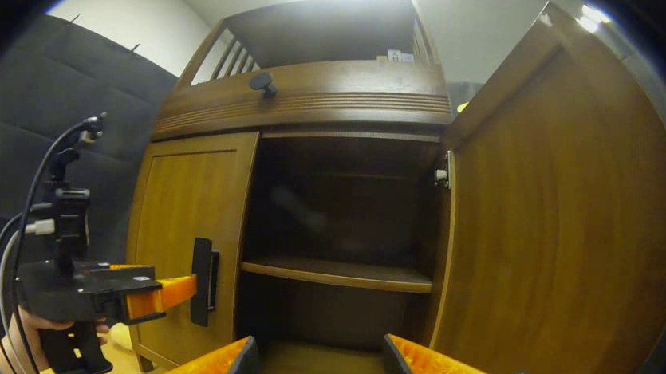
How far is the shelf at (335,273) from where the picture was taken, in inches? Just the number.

11.9

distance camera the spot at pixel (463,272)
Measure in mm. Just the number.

213

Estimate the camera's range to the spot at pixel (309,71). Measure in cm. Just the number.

39.0

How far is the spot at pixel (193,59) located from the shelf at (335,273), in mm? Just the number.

674

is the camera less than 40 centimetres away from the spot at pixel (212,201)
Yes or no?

yes

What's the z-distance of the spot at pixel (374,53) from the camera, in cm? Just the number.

72.6

